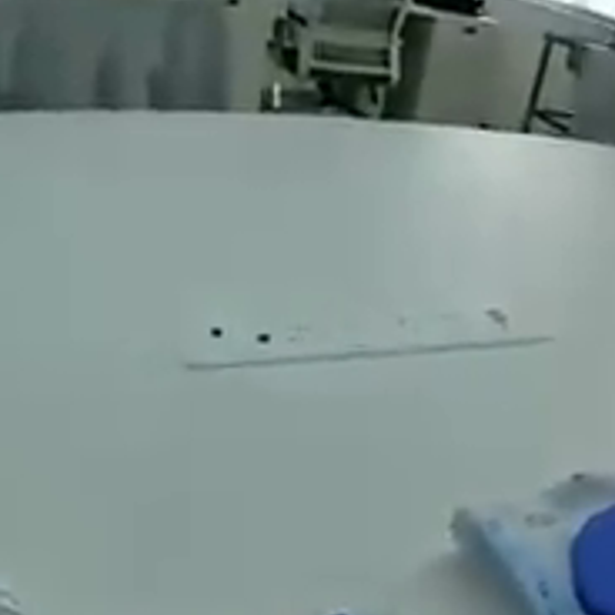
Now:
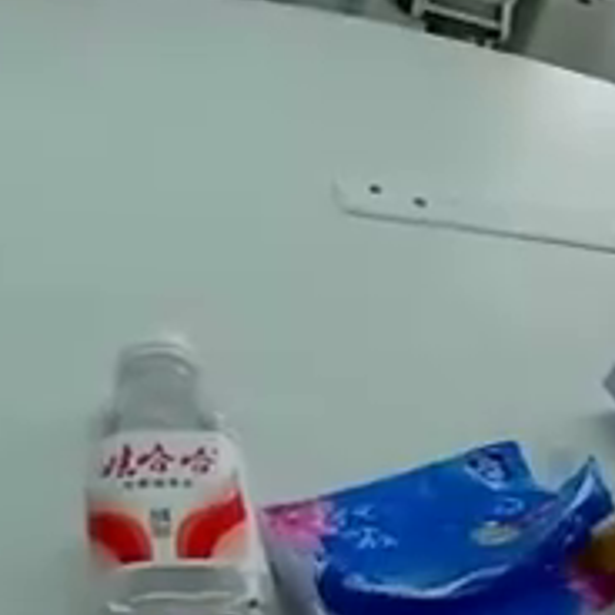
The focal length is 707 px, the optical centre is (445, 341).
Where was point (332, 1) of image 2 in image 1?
[200, 99]
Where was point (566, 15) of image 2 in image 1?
[454, 48]
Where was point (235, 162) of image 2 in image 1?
[79, 326]
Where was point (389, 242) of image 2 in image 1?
[232, 394]
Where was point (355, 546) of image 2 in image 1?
out of view
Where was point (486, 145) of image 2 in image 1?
[344, 244]
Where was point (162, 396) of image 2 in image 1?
out of view
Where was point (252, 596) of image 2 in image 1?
out of view
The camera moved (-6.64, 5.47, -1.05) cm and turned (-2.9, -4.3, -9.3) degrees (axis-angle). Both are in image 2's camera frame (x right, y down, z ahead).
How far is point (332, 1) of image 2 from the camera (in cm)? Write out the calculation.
In image 1: (200, 99)
Lens distortion: too large to triangulate
Depth by eye ~ 102.9 cm
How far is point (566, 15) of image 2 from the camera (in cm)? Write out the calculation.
In image 1: (454, 48)
Lens distortion: too large to triangulate
Depth by eye ~ 311.2 cm
